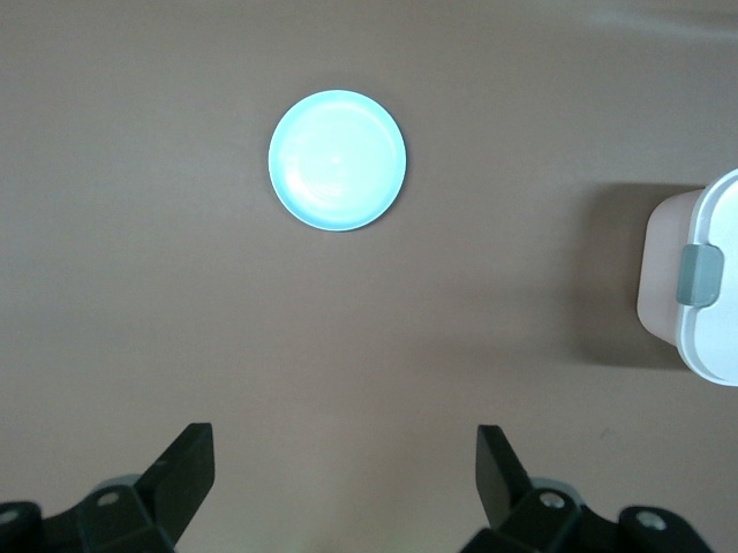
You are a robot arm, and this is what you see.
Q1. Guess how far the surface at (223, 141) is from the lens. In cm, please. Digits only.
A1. 61.6

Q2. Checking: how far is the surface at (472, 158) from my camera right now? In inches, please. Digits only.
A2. 24.0

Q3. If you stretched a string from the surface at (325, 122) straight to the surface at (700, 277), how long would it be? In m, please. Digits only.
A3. 0.477

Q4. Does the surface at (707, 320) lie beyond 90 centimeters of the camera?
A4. No

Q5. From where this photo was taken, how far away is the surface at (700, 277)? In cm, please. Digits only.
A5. 46.4

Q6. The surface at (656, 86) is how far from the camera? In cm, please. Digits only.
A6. 58.9

